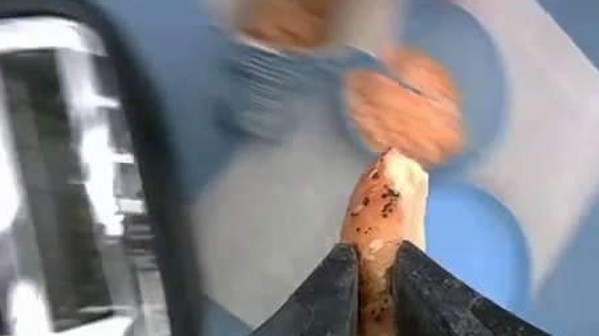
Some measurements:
(1) How much is the distance from pixel 369,241 to pixel 29,90?
A) 74.1 cm
B) 18.9 cm
C) 37.5 cm
Solution: B
(2) How much is the distance from pixel 44,105 to pixel 498,9?
A) 46.9 cm
B) 25.4 cm
C) 86.5 cm
Solution: A
(3) How much is the distance from pixel 131,122 to pixel 217,152?
A) 53.6 cm
B) 18.3 cm
C) 31.3 cm
Solution: B
